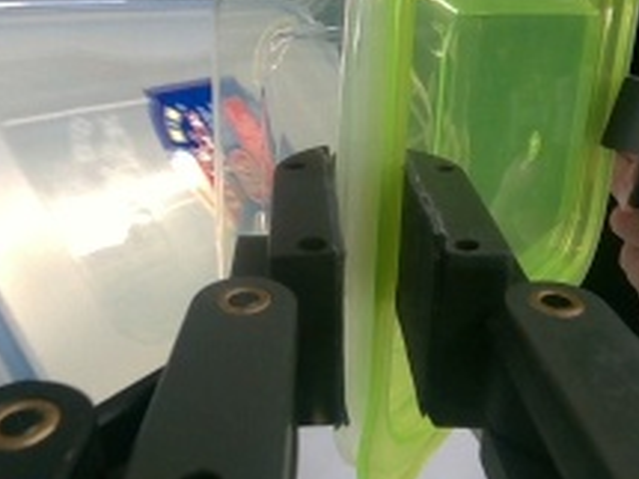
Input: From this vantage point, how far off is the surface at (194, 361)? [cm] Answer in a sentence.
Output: It's 6.5 centimetres away.
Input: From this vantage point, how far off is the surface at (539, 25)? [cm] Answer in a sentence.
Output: It's 18.7 centimetres away.
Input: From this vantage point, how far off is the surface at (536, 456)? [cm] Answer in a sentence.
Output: It's 7.3 centimetres away.
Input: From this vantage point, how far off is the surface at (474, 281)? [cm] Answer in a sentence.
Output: It's 8.2 centimetres away.
